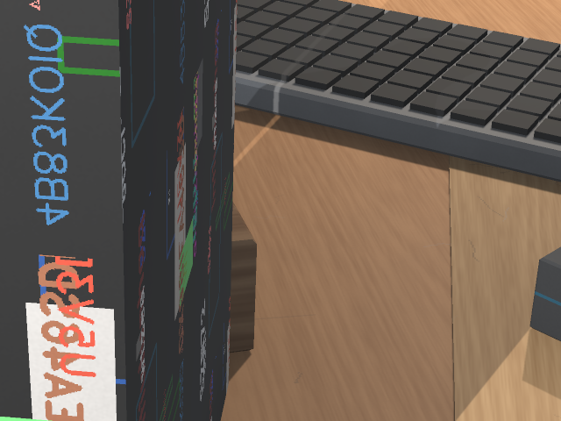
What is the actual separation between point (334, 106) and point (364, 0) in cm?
19.0

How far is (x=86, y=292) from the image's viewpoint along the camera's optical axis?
228 millimetres

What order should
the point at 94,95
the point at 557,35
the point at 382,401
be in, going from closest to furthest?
the point at 94,95, the point at 382,401, the point at 557,35

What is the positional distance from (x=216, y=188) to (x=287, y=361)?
4.26 inches

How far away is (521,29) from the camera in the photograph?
0.745 m

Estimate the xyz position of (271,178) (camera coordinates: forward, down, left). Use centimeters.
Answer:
(56.8, -1.3, 0.4)

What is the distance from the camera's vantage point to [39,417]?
9.47 inches

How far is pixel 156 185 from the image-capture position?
0.254 metres

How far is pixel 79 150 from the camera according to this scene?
21.6 centimetres

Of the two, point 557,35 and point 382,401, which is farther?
point 557,35

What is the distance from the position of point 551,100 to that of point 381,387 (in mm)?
222

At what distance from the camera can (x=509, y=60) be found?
0.652 metres

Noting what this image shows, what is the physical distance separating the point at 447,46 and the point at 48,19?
0.476 m

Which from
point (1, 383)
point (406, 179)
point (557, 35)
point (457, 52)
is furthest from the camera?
point (557, 35)

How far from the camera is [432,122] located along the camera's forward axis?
0.589m

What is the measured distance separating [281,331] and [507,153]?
6.39 inches

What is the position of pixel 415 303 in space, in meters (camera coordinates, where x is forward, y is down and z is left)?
(0.482, 0.033, -0.048)

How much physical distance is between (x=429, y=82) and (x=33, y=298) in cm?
41.7

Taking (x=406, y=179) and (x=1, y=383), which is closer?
(x=1, y=383)

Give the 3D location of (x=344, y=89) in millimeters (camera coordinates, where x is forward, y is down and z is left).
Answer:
(612, -54, -29)

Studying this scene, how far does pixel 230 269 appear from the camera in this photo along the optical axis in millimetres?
410

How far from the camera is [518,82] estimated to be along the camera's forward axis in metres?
0.625

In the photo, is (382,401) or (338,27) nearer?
(382,401)
